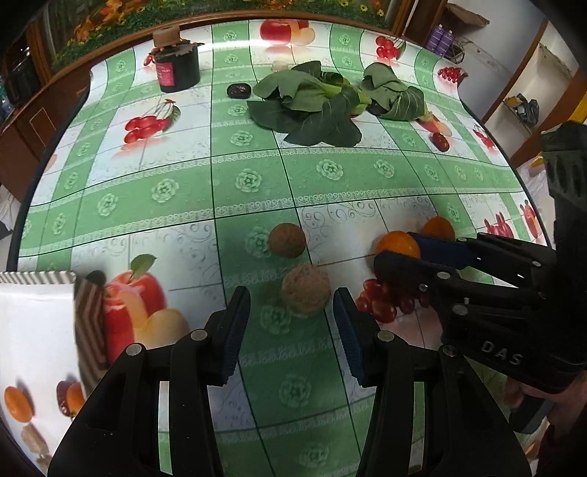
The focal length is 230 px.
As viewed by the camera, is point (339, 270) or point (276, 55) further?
point (276, 55)

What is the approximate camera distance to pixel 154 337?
0.114 meters

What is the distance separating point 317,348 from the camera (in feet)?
0.416

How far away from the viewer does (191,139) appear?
0.182 meters

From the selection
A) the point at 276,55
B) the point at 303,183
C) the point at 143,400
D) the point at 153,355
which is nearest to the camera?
the point at 143,400

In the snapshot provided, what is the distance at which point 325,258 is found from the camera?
0.151 m

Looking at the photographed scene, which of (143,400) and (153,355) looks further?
(153,355)

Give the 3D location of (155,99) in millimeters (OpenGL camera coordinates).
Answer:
(-172, 178, -208)

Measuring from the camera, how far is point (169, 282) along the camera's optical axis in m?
0.130

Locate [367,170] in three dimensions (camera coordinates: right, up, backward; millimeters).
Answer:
(70, 63, -192)

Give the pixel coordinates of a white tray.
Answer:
[40,330]

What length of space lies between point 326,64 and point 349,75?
0.142 feet

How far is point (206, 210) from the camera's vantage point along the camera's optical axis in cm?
15.4

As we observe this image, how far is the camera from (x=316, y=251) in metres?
0.152

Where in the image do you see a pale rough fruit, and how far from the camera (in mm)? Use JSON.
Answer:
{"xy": [305, 292], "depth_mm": 120}

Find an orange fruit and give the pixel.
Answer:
[17,404]

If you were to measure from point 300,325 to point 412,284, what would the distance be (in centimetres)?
7.1

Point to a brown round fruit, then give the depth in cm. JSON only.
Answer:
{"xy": [287, 240], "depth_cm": 13.4}

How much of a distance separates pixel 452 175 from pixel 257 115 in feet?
0.774

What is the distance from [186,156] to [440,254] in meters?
0.217

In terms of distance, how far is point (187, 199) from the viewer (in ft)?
0.510
